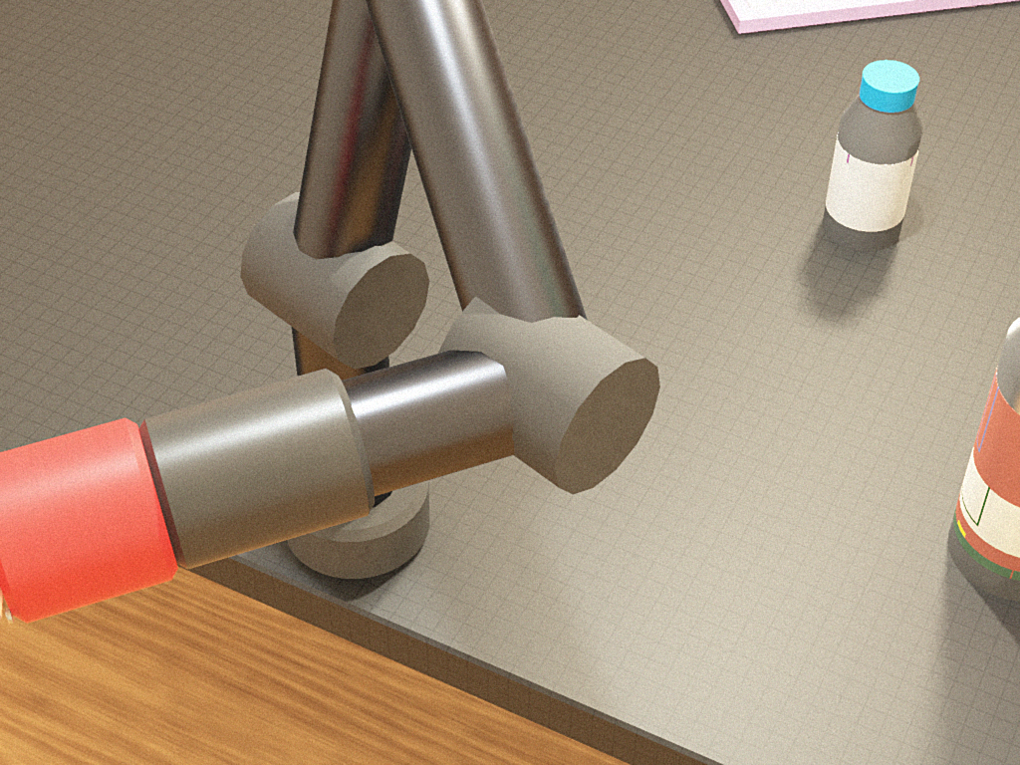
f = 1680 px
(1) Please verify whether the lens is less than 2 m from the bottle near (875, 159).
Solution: yes
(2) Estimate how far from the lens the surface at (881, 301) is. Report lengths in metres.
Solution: 0.938
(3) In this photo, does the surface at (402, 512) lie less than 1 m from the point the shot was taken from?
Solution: yes
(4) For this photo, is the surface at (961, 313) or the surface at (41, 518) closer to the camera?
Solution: surface at (41, 518)
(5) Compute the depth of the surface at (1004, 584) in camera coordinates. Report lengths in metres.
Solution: 0.785
